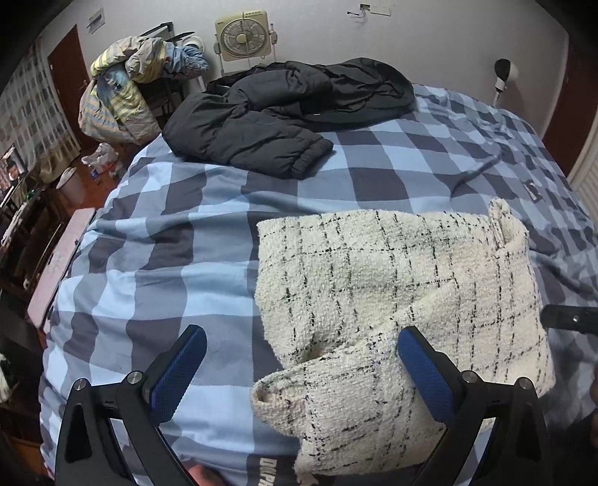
the garment at pixel [336, 403] / the spot at pixel [264, 96] distance: 0.470 m.
nearer of the garment at pixel [336, 403] and the spot at pixel [205, 393]: The garment at pixel [336, 403].
the spot at pixel [264, 96] depth: 0.355 m.
the spot at pixel [152, 179] → the spot at pixel [197, 102] length: 0.159 m.
estimated 3D distance, the spot at pixel [205, 393] to the spot at pixel [395, 113]: 0.587 m.
